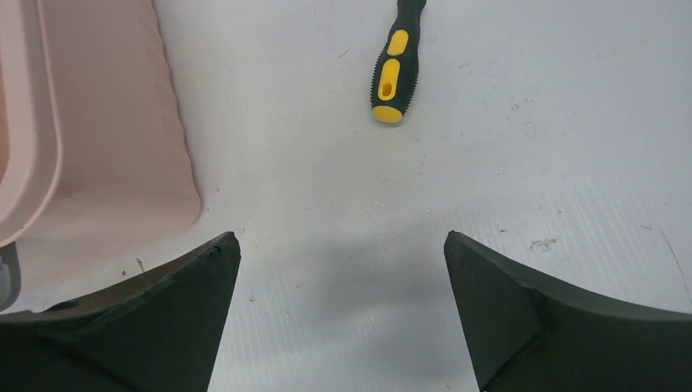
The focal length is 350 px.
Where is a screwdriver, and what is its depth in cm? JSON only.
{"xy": [392, 69], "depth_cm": 22.8}
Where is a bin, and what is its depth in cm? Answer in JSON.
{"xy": [113, 130], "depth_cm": 19.1}
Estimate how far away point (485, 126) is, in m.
0.24
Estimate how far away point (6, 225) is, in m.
0.13
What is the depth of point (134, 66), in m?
0.24
